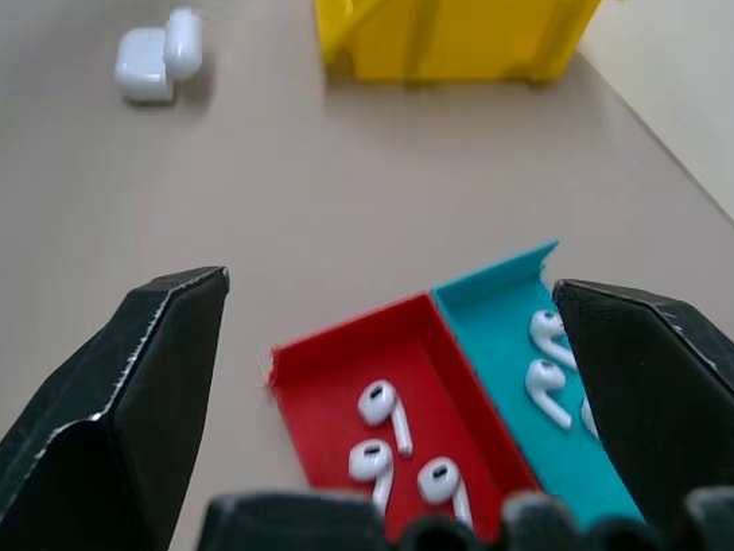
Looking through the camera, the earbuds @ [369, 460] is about 205 mm away.
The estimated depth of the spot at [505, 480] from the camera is 202 mm.
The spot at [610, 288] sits 90 mm from the camera.
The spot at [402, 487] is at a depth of 206 mm.
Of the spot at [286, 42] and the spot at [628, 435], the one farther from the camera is the spot at [286, 42].
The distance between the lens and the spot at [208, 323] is 89 mm.
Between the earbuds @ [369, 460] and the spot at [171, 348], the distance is 150 mm.
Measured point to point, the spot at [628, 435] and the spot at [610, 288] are 24 mm apart.
